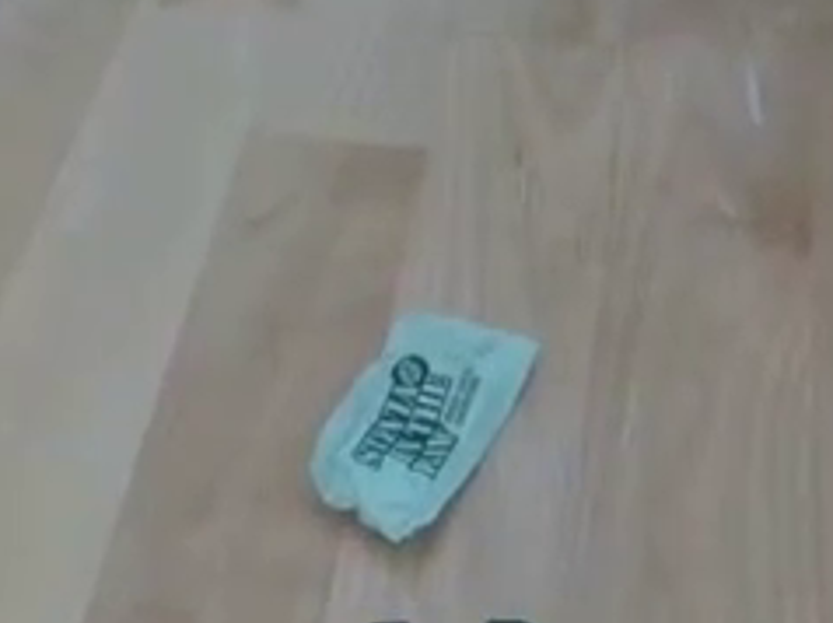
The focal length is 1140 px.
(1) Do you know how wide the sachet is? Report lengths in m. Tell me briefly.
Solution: Somewhere near 0.032 m.
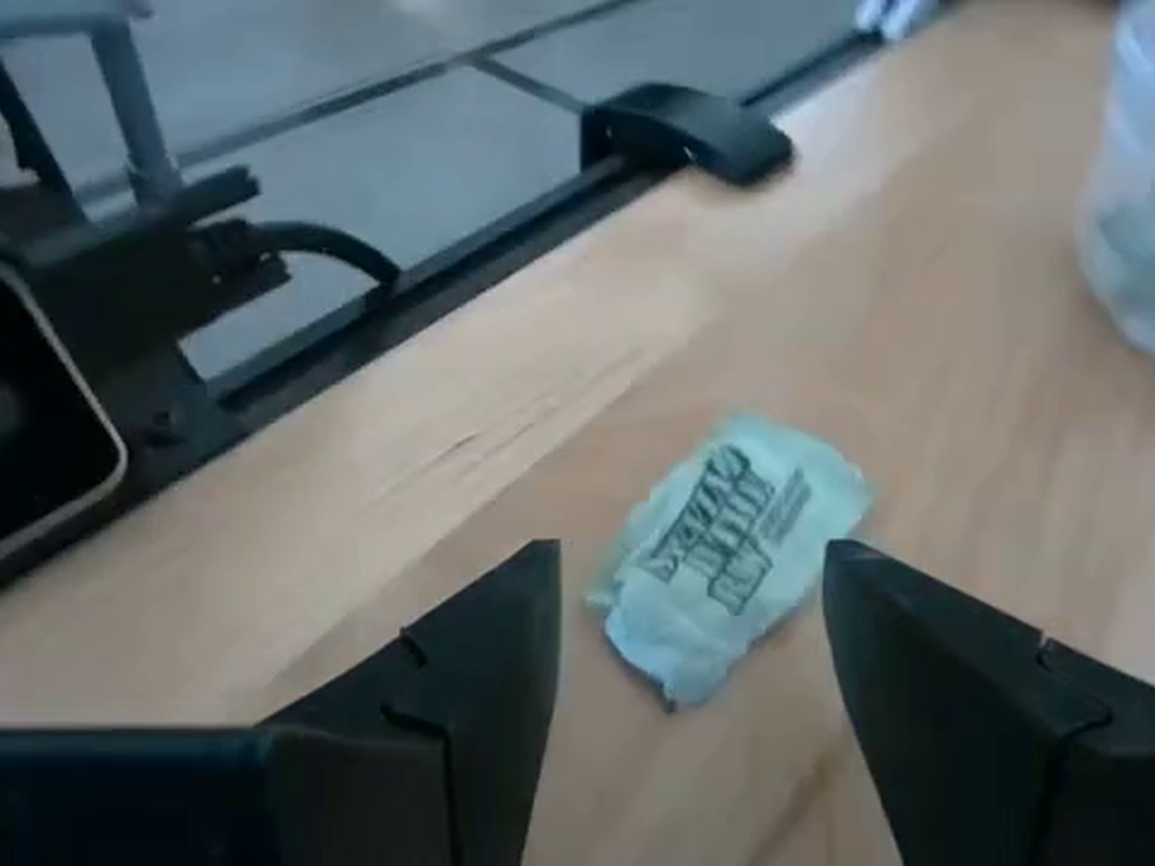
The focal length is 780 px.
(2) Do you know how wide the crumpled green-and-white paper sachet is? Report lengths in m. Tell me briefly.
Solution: Somewhere near 0.031 m.
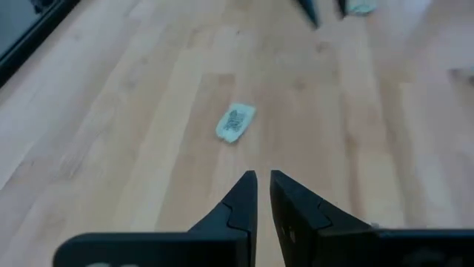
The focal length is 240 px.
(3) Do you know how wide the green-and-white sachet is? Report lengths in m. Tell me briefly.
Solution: Somewhere near 0.033 m.
